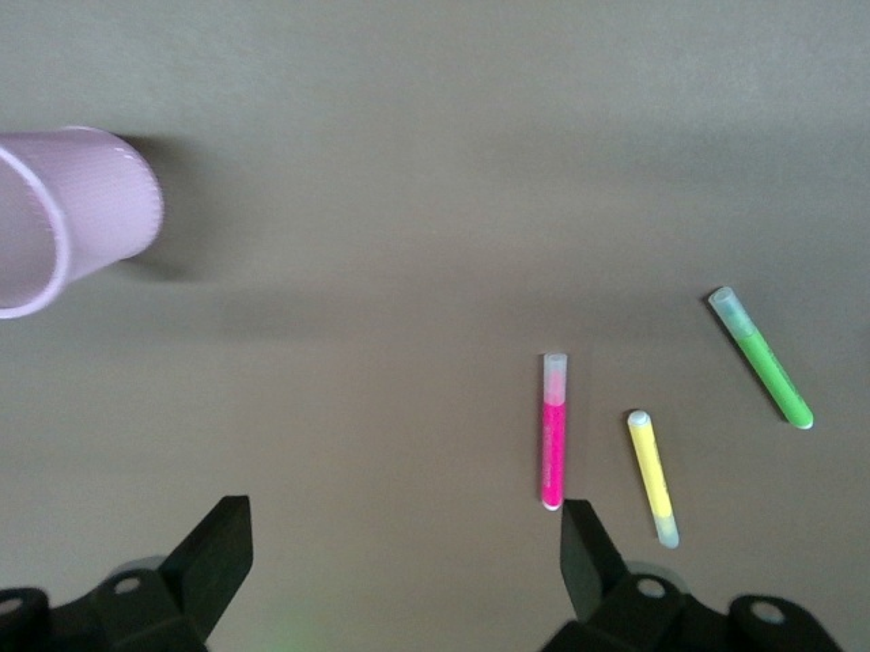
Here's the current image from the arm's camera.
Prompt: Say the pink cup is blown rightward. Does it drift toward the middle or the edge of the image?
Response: the middle

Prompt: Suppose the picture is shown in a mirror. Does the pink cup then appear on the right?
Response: yes

